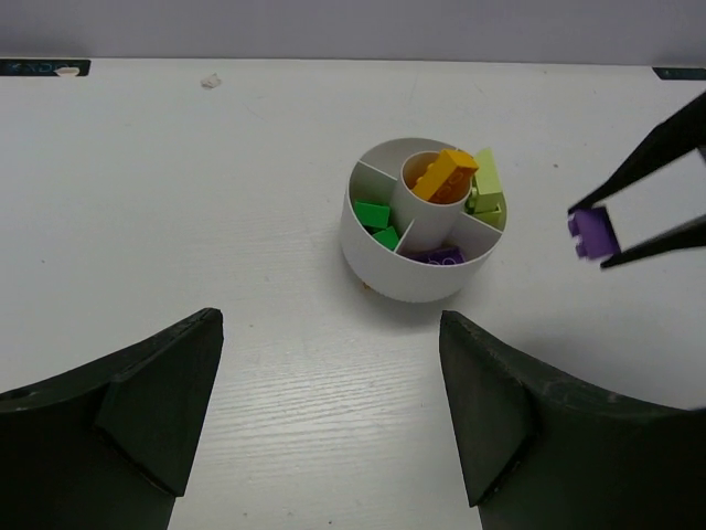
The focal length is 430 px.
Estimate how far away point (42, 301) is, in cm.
39.7
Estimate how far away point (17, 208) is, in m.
0.444
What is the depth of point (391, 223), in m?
0.402
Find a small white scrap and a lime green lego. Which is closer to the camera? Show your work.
Small white scrap: pixel (212, 82), depth ≈ 57.2 cm
Lime green lego: pixel (373, 215), depth ≈ 38.3 cm
Comparison: 38.3 < 57.2
Answer: lime green lego
